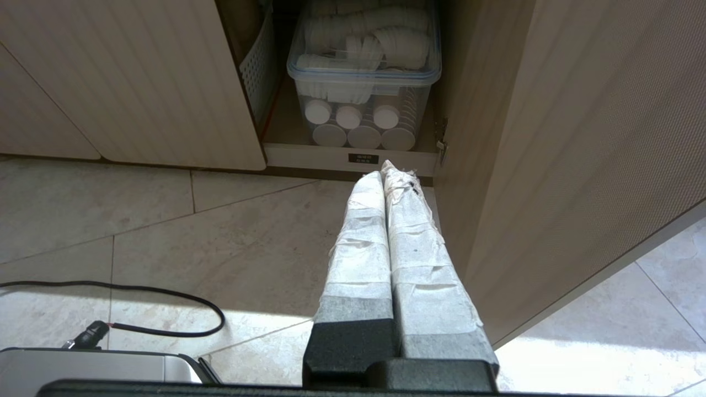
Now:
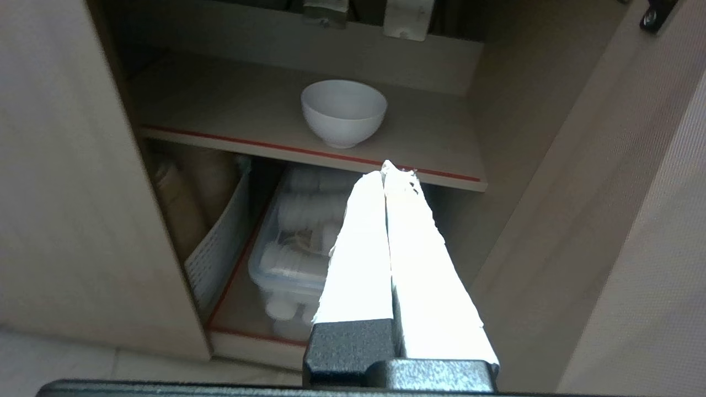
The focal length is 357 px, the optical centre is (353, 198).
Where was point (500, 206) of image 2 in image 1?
out of view
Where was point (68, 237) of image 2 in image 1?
[145, 38]
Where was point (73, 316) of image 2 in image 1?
[154, 136]
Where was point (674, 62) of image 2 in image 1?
out of view
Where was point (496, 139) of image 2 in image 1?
out of view
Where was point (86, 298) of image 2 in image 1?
[163, 111]
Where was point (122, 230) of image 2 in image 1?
[186, 21]
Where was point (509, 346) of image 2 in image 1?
[496, 53]
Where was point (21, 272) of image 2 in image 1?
[112, 89]
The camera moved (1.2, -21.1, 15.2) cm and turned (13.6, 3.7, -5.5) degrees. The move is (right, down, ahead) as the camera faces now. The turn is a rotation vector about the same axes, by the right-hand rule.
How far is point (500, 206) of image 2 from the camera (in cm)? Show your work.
Match in image 1: out of view, so can't triangulate
Depth ≈ 41.9 cm
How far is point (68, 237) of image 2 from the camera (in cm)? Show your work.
Match in image 1: (145, 38)
Lens distortion: small
Corrected for the turn = (145, 38) rotated by (-13.6, -3.7, 5.5) degrees = (143, 109)
Shift in y = 109 - 237 = -128 px
Pixels from centre = 109 - 198 = -89 px
Depth = (focal length × move down - pixels from centre × move ahead) / shift = (357 × (-21.1) - (-89) × 15.2) / (-128) = (-7532.7 - (-1352.8)) / (-128) = -6179.9 / (-128) = 48.3 cm
